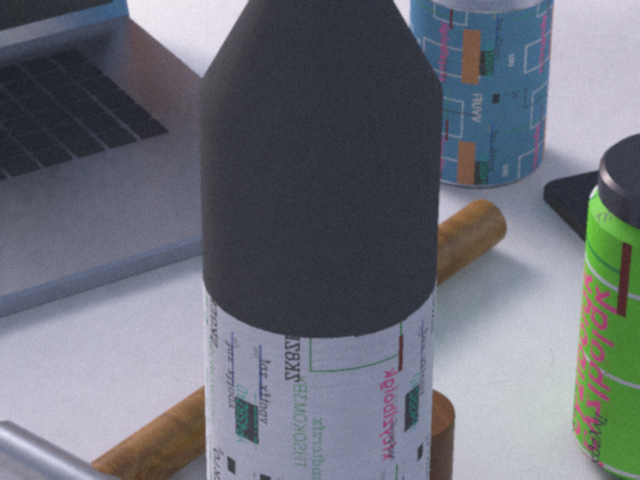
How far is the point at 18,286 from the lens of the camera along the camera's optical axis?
1146 mm

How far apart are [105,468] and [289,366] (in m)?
0.167

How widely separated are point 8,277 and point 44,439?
15.0 centimetres

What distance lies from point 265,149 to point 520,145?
43.5cm

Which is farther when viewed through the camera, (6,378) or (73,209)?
(73,209)

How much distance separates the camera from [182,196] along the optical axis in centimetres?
121.8

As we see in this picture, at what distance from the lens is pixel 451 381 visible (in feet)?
3.615

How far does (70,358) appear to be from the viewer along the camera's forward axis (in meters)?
1.116

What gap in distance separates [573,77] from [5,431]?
0.468m

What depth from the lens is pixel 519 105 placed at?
4.015 feet

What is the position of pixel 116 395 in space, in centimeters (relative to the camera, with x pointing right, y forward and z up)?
(-9.3, 109.1, -7.1)

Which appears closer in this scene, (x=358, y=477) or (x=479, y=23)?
(x=358, y=477)

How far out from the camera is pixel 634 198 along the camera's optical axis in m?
0.967

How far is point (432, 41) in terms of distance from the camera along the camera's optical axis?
121.0 cm

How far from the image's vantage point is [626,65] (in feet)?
4.486

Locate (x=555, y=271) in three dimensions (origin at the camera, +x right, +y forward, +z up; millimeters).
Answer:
(117, 1182, -16)

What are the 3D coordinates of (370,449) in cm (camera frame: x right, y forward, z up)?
(1.9, 88.9, -7.8)

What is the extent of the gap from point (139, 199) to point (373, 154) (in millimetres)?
409

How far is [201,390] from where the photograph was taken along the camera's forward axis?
1.052 metres

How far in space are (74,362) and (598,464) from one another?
25.1 cm

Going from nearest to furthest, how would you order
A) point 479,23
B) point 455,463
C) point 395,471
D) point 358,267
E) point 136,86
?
point 358,267 → point 395,471 → point 455,463 → point 479,23 → point 136,86

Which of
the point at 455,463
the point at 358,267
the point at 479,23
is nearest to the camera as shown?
the point at 358,267
